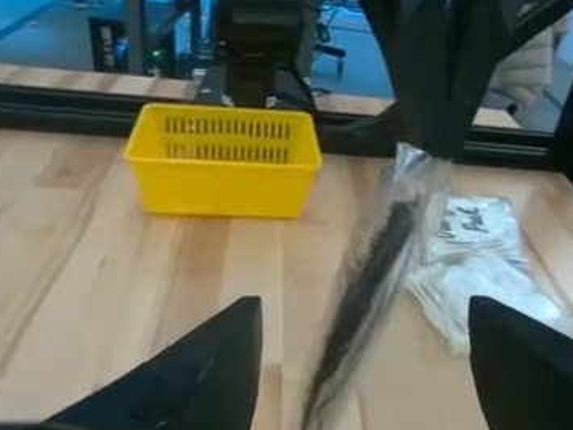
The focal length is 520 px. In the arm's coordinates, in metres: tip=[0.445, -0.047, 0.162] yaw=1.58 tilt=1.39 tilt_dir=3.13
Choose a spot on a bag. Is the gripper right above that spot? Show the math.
Bag: pixel (357, 307)
Spot straight below the gripper: below the image
Offset right in the image ≈ -0.002 m
Offset up in the image ≈ 0.011 m
Image right, in the arm's axes = (cos(yaw), sin(yaw)) = (cos(1.58), sin(1.58)) = (-0.009, 1.000)
Image up, in the arm's axes = (-sin(yaw), cos(yaw)) = (-1.000, -0.009)
Move = offset right × image right + offset up × image up = -0.002 × (-0.009, 1.000) + 0.011 × (-1.000, -0.009) = (-0.011, -0.002) m
Target = tip + move = (0.445, -0.047) + (-0.011, -0.002) = (0.434, -0.049) m
Distance to move = √((-0.011)² + (-0.002)²) = 0.011 m
Lined up (within 0.02 m)? 0.011 < 0.02, so yes
